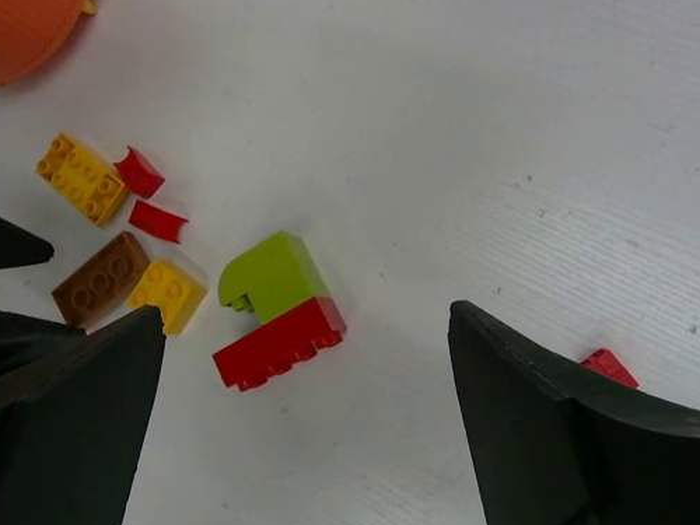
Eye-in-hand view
<question>Need depth of the point at (144, 452) from the camera. Tell me briefly.</question>
<answer>About 13 in from the camera.</answer>
<question>How far is the point at (144, 452) away from the point at (219, 443)? Tell me briefly.</question>
<answer>Estimated: 2 in.</answer>
<question>The point at (506, 125) is how far from the point at (388, 506)? Tell me briefly.</question>
<answer>roughly 8 in</answer>
<question>distance from camera to the point at (219, 443)? Tell me briefly.</question>
<answer>It's about 12 in away.</answer>
<question>Is distance camera to the point at (324, 87) smaller than 5 in? (Y/N)</question>
<answer>N.</answer>
<question>The point at (506, 125) is how far from the camera? Tell me briefly.</question>
<answer>The point at (506, 125) sits about 11 in away.</answer>
<question>If you measured straight from the point at (195, 434) to the point at (310, 431) with a ruler, what would you get? Tell me briefly.</question>
<answer>Estimated: 3 in.</answer>
